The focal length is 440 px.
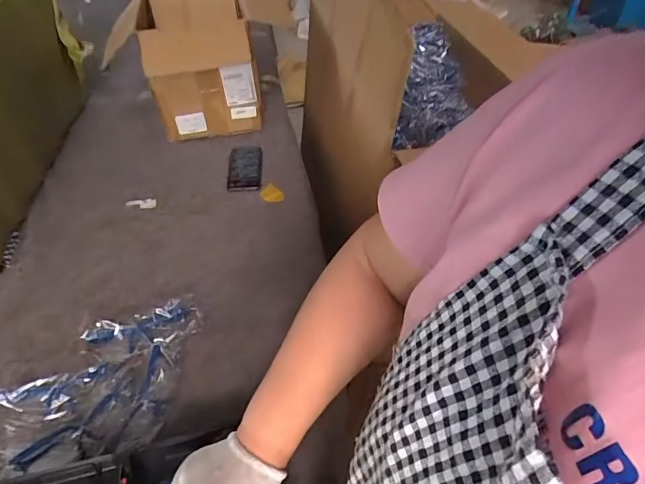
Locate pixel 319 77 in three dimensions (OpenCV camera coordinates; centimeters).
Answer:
(-0.8, -43.7, 117.3)

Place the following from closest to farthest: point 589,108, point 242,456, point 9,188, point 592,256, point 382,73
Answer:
point 592,256 → point 589,108 → point 242,456 → point 9,188 → point 382,73

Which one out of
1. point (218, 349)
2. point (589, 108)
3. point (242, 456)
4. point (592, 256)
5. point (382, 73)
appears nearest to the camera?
point (592, 256)

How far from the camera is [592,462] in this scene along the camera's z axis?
0.157 m

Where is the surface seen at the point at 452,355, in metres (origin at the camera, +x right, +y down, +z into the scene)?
(0.069, 0.060, 0.235)

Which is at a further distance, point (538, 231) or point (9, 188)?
point (9, 188)

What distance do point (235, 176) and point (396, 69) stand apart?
24.27 inches

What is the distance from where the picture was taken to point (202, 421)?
0.627 metres

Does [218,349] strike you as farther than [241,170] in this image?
No

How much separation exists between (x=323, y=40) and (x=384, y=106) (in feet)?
1.553

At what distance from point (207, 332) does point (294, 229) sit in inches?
12.16

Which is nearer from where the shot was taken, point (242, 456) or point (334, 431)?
point (242, 456)

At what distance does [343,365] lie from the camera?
431 mm

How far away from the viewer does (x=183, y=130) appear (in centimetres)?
118.7

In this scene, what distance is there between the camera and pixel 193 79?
1023mm

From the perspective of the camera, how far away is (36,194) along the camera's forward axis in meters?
1.001

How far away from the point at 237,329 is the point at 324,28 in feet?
2.303

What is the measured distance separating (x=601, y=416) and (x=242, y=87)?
1.085 m

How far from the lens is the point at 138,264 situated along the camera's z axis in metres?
0.853

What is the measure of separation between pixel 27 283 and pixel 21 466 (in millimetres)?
359

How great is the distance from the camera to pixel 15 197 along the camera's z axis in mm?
982

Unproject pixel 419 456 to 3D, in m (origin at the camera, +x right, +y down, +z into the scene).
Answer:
(0.051, 0.114, 0.235)

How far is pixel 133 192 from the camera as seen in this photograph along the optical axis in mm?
1015
